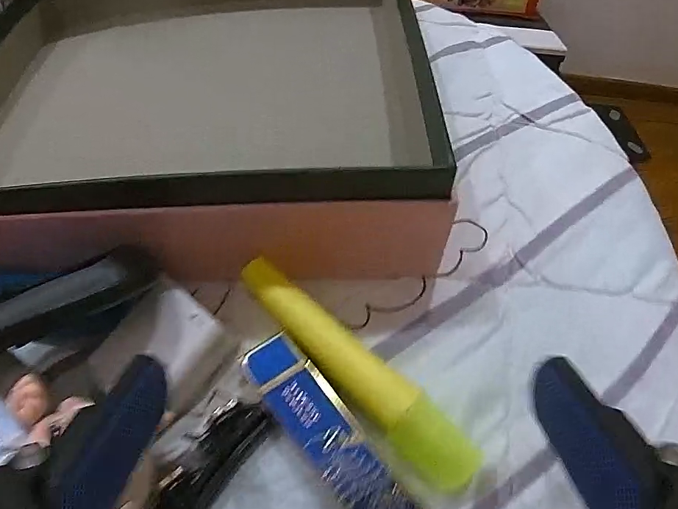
For a two-finger grasp, how wide is the yellow marker?
Answer: 16 mm, roughly.
Given the yellow marker and the round table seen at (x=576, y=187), return the one farther from the camera.
Answer: The round table is deeper.
Range to the black hair clip?
Answer: Approximately 121 mm.
Tell me the distance from the viewpoint to the small doll.
Answer: Roughly 106 mm from the viewpoint.
From where this photo was taken, how far away is the blue packet?
Answer: Roughly 129 mm from the viewpoint.
